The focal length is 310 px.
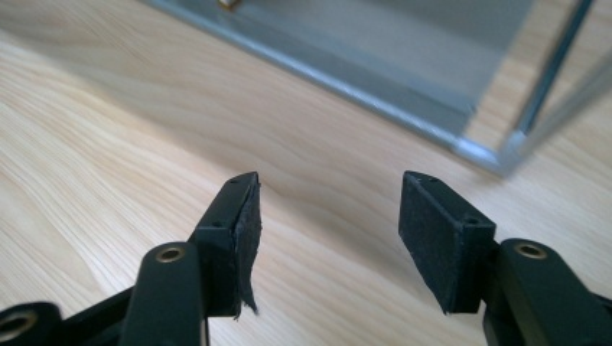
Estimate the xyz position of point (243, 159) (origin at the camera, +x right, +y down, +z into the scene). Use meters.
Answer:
(-0.041, -0.009, 0.206)

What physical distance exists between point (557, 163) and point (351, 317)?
151 mm

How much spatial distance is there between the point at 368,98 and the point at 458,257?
0.152m

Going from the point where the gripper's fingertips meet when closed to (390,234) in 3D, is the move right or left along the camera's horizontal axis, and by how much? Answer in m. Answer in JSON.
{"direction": "right", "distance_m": 0.040}

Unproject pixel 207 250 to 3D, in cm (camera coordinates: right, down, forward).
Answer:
(-2.2, 1.8, 7.1)

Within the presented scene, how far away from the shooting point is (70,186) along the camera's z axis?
211mm

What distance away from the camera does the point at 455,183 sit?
0.187m

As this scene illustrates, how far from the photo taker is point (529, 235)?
172mm

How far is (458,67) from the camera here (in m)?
0.214

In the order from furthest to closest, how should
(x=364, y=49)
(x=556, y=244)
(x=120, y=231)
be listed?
1. (x=364, y=49)
2. (x=120, y=231)
3. (x=556, y=244)

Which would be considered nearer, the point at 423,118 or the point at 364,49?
the point at 423,118

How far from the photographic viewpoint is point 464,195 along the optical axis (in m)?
0.184

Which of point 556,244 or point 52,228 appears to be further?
point 52,228

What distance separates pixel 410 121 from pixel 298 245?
0.104 m

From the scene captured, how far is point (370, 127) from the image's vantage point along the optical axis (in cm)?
20.5

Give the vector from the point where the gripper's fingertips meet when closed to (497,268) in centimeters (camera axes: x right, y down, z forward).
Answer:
(3.4, 1.5, -4.3)

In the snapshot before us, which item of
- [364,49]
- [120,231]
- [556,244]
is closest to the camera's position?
[556,244]

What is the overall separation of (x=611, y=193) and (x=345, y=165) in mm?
149

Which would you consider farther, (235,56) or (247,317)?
(235,56)

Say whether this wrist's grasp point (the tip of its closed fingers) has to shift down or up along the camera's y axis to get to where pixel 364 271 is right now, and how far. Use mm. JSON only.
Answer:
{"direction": "down", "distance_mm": 48}

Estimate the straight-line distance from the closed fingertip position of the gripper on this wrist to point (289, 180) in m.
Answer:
0.087

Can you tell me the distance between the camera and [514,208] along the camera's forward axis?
17.8 centimetres

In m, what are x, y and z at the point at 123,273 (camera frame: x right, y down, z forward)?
(-0.109, 0.060, 0.186)

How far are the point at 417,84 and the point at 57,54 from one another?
288 millimetres

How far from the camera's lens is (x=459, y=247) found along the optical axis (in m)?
0.071

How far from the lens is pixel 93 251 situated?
0.193 meters

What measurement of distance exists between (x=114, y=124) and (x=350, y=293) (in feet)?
0.653
